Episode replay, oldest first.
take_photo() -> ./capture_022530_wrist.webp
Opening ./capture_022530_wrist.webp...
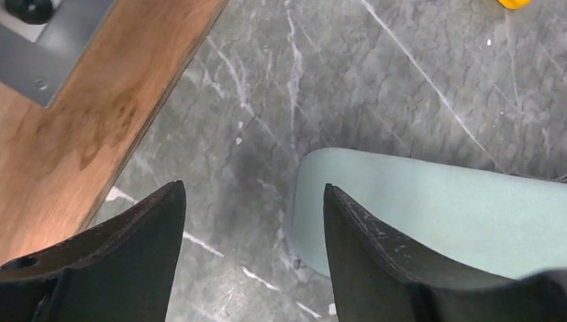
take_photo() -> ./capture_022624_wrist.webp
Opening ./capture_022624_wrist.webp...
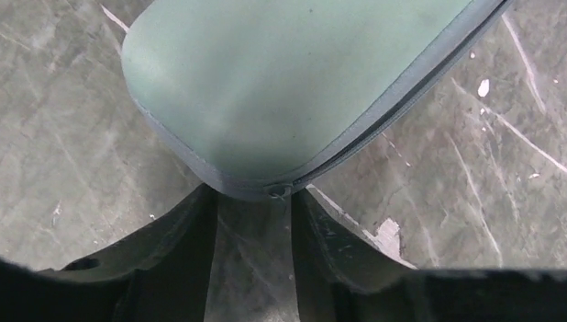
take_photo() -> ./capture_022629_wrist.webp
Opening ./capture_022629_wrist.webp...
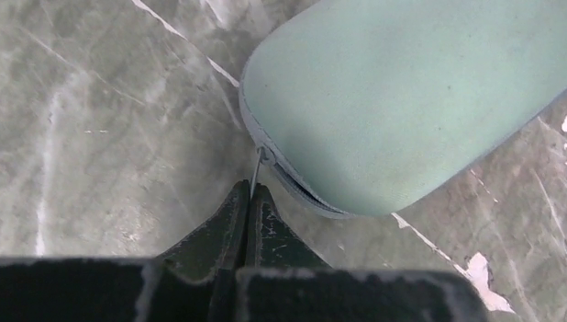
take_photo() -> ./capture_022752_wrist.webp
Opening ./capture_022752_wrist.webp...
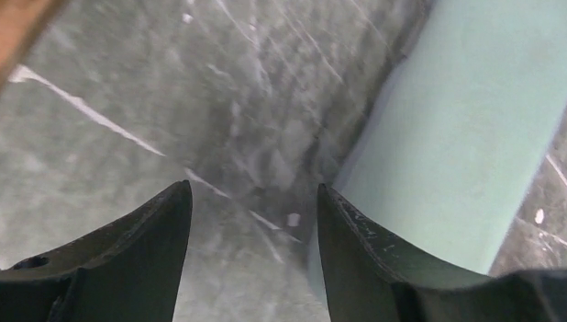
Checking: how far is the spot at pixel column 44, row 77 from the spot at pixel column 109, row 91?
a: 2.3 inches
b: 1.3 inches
b: 1.3 inches
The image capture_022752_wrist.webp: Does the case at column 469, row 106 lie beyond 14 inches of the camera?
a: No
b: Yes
a: No
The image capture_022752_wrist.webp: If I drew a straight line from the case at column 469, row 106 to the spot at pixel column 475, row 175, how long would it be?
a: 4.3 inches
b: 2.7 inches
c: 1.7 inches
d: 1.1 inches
d: 1.1 inches
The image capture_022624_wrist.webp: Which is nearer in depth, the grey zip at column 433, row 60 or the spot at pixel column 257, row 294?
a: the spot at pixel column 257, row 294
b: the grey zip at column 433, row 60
b: the grey zip at column 433, row 60
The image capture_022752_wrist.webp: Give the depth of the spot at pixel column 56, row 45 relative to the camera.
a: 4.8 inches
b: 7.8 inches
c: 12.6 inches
b: 7.8 inches
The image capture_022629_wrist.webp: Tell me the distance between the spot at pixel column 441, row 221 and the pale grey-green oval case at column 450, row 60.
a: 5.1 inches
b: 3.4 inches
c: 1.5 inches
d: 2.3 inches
b: 3.4 inches
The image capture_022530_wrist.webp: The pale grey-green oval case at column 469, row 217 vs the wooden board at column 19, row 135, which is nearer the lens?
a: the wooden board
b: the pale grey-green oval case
b: the pale grey-green oval case
